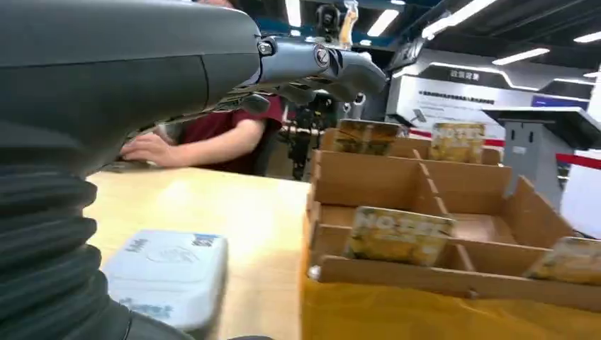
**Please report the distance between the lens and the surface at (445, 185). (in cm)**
27.7 centimetres

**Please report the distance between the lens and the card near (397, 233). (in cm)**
16.3 centimetres

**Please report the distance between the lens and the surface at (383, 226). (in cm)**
16.1 centimetres

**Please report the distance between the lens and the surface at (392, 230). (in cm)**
16.2 centimetres

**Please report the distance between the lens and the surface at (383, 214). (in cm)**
15.7 centimetres

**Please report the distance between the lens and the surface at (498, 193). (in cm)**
27.8 centimetres

